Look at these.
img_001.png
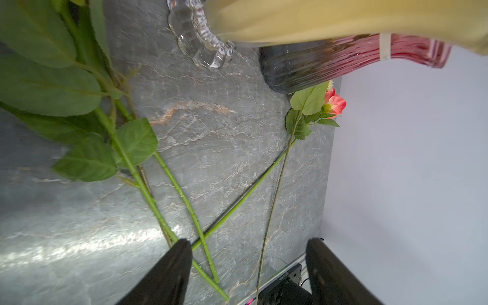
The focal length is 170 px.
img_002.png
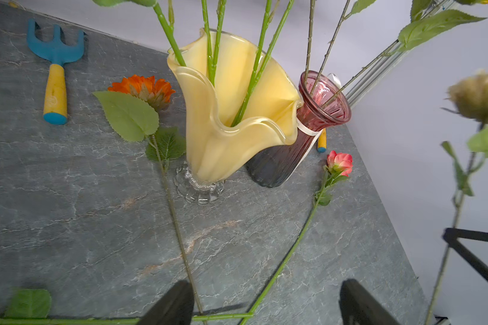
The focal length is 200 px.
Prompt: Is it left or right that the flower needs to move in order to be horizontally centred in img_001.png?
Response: left

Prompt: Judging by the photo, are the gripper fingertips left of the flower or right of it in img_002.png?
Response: right

